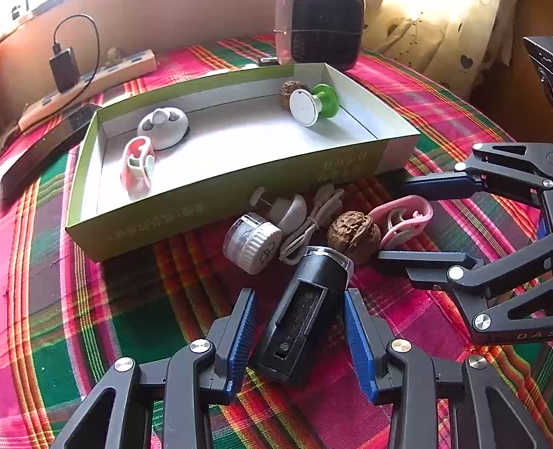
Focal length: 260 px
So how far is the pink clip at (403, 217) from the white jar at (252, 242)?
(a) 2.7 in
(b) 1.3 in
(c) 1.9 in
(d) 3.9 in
(d) 3.9 in
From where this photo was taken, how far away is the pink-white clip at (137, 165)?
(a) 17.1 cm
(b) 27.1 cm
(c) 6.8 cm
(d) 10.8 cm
(a) 17.1 cm
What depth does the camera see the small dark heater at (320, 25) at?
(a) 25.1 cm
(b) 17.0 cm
(a) 25.1 cm
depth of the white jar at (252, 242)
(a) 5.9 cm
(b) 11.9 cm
(b) 11.9 cm
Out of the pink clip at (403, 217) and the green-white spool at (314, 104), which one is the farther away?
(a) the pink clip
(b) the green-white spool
(b) the green-white spool
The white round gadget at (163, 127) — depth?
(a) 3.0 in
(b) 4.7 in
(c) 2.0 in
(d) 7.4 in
(d) 7.4 in
